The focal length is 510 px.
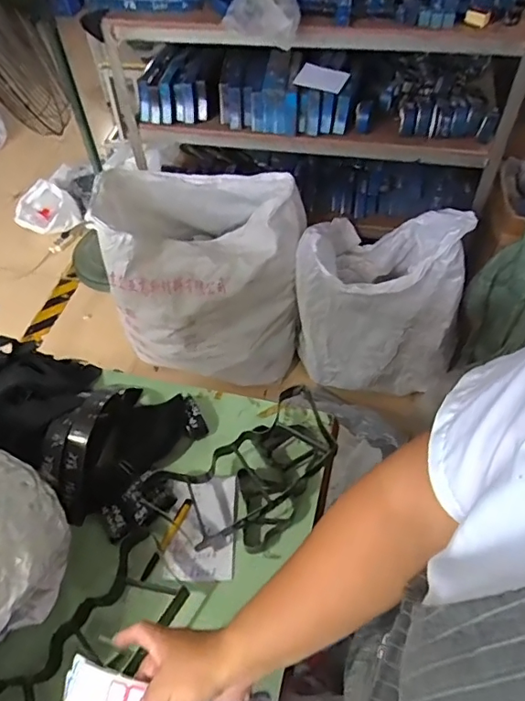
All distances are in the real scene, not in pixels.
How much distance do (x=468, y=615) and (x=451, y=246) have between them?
126.4 centimetres

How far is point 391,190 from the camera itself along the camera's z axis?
169.3 cm

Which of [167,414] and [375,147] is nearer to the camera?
[167,414]

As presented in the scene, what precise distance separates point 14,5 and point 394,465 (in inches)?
59.58

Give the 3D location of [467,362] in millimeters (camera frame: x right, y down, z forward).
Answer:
(660, 40, 1651)

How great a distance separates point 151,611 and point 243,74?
1.30 m

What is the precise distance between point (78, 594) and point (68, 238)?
1.85 metres

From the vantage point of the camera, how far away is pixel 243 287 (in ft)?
5.04

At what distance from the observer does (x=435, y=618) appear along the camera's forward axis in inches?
9.85

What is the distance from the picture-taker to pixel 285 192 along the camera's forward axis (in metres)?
1.55

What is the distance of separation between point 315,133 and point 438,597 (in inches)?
54.83

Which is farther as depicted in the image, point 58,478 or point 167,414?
point 167,414

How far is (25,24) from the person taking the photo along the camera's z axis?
137.0cm

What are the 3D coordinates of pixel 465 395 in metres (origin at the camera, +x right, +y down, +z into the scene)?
(0.140, 0.031, 0.356)

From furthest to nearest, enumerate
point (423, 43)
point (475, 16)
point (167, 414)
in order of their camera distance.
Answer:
point (423, 43) > point (475, 16) > point (167, 414)

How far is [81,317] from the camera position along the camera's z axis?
6.648ft

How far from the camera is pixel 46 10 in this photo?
4.397ft

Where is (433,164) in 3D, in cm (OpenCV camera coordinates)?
(50.3, -54.6, 150.7)

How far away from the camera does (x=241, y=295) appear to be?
5.096ft

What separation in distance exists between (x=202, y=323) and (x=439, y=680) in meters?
1.41

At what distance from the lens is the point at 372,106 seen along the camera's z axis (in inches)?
52.71

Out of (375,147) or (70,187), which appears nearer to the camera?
(375,147)

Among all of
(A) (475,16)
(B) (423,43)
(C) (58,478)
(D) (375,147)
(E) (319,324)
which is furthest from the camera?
(E) (319,324)
